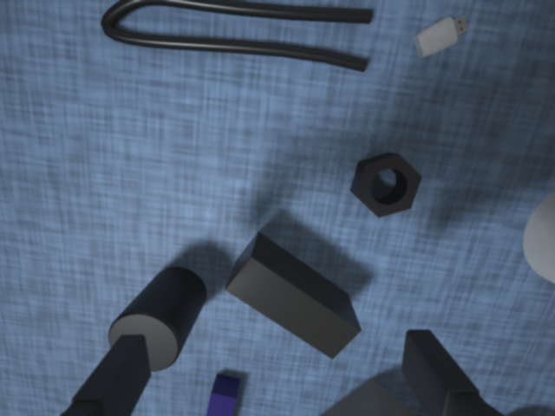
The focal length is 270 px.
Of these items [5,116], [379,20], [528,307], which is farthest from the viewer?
[528,307]

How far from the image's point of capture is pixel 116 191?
0.579 ft

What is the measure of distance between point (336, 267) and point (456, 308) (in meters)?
0.089

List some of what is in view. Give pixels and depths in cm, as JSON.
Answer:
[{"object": "plug", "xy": [440, 35], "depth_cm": 14.0}, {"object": "cylinder", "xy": [163, 315], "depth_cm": 14.4}, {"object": "block", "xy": [294, 296], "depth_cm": 14.9}, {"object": "nut", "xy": [400, 190], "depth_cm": 16.0}]

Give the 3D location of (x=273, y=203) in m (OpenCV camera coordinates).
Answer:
(-0.002, -0.003, 0.174)

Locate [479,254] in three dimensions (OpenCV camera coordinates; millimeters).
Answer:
(132, 30, 178)

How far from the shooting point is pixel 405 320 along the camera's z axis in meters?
0.194

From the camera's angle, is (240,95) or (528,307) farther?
(528,307)

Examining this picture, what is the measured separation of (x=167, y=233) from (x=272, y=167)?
84 mm

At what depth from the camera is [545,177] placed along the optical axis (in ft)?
0.536

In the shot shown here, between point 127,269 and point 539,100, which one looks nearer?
point 539,100

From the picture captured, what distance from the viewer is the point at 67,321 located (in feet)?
0.674

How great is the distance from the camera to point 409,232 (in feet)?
0.577

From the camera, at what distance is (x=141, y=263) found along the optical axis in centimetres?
19.0

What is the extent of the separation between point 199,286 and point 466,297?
18.2 centimetres

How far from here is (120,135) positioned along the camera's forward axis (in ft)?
0.547

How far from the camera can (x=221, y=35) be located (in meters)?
0.150

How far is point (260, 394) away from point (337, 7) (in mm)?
270
